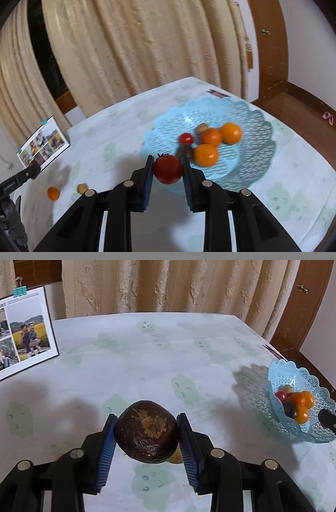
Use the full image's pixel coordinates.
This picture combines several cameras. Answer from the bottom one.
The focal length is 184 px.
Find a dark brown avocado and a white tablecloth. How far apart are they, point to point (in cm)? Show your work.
Dark brown avocado: pixel (146, 434), depth: about 9.7 cm
White tablecloth: pixel (149, 353), depth: about 37.3 cm
Offset in the image plane: about 7.1 cm
Depth offset = 37.3 - 9.7 = 27.6 cm
Total distance = sqrt(offset in the image plane^2 + depth offset^2) = sqrt(7.1^2 + 27.6^2) = 28.5 cm
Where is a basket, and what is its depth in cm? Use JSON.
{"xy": [295, 372], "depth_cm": 32.9}
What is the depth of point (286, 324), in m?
1.35
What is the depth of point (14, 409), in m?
0.23
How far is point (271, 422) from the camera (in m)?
0.27
